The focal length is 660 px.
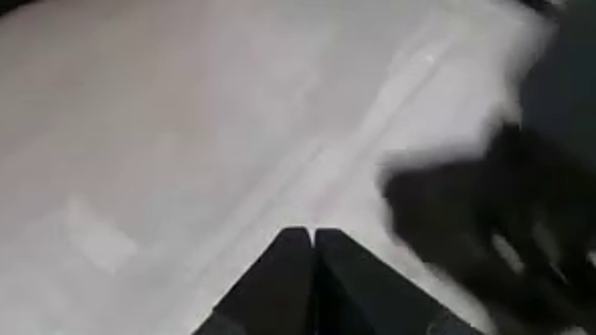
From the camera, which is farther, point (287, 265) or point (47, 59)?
point (47, 59)

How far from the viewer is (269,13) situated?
55.9 cm

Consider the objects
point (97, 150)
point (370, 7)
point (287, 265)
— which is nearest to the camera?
point (287, 265)

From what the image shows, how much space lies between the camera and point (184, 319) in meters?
0.352

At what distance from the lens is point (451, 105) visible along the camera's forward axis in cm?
54.3

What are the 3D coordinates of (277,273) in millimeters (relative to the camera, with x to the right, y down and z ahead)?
(-3, 14, 87)

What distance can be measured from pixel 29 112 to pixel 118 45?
0.311 ft

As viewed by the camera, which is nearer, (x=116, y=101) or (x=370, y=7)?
(x=116, y=101)

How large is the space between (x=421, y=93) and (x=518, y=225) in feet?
0.927

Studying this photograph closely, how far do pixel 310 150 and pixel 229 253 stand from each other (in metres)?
0.111

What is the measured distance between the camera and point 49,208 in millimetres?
371

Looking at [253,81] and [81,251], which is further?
[253,81]

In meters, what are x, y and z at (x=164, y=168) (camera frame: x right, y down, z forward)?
(-0.086, 0.001, 0.416)

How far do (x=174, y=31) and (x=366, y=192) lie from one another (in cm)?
19.8

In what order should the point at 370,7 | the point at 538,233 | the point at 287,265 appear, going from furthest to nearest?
1. the point at 370,7
2. the point at 538,233
3. the point at 287,265

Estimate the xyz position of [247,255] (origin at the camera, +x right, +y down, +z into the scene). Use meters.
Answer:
(-0.031, 0.052, 0.390)

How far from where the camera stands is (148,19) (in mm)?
507

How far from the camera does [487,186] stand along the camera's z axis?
275mm

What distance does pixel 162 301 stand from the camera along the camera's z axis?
1.165ft

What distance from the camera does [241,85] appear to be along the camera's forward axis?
0.489 m

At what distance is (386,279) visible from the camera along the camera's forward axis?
0.086 m

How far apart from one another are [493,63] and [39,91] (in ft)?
1.289

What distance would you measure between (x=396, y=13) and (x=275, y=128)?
213 mm
